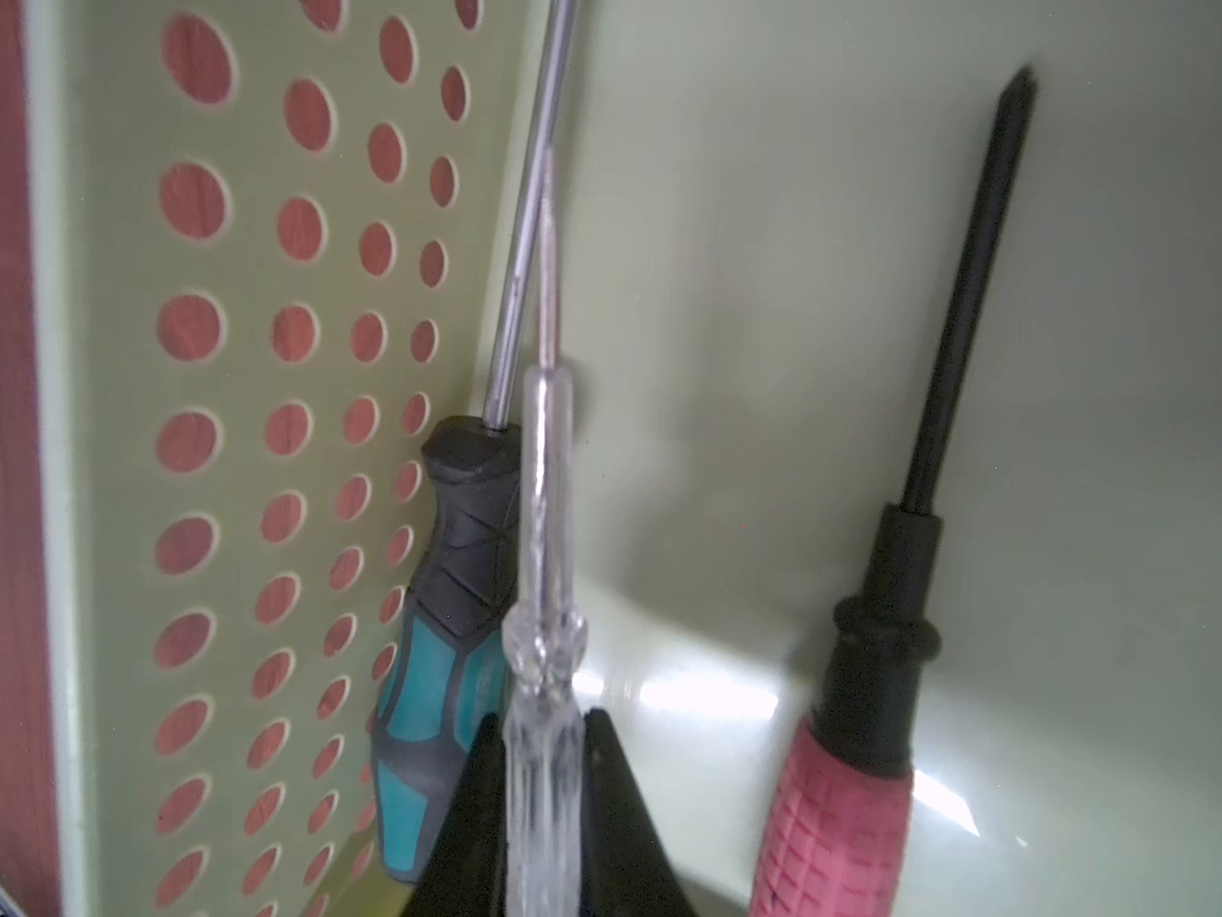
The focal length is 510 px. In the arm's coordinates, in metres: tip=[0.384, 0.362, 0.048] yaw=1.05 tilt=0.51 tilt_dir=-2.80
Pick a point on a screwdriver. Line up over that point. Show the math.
Screwdriver: pixel (447, 679)
Spot straight below the gripper: (557, 746)
Offset right in the picture ≈ -0.027 m
Offset up in the picture ≈ 0.003 m
Picture right, in the arm's axes = (cos(yaw), sin(yaw)) = (cos(1.05), sin(1.05)) = (0.498, 0.867)
Picture up, in the arm's axes = (-sin(yaw), cos(yaw)) = (-0.867, 0.498)
Move = offset right × picture right + offset up × picture up = -0.027 × (0.498, 0.867) + 0.003 × (-0.867, 0.498) = (-0.016, -0.022) m
Target = tip + move = (0.384, 0.362) + (-0.016, -0.022) = (0.368, 0.340) m
Distance to move = √((-0.016)² + (-0.022)²) = 0.027 m
Lined up before moving (within 0.02 m)? 0.027 ≥ 0.02, so no
